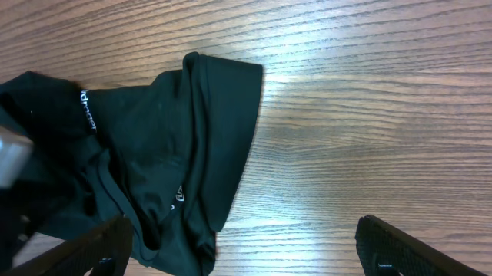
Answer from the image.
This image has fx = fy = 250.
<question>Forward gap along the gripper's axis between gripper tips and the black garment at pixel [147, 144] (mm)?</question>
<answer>Approx. 184 mm.</answer>
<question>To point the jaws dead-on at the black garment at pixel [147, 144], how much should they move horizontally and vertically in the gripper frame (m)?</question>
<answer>Left 0.111 m / down 0.055 m.</answer>
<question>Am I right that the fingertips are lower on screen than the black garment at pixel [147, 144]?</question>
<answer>Yes.</answer>
